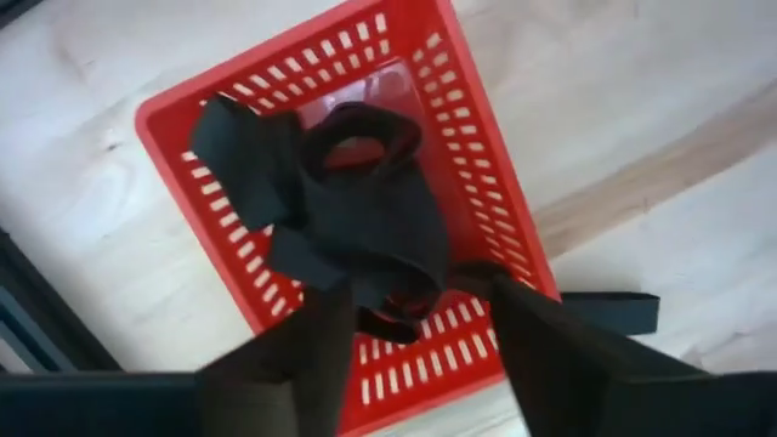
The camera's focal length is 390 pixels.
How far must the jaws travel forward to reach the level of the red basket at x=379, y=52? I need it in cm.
8.6 centimeters
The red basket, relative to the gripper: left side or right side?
Left
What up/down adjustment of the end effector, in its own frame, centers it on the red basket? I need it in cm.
Up 6.6 centimeters
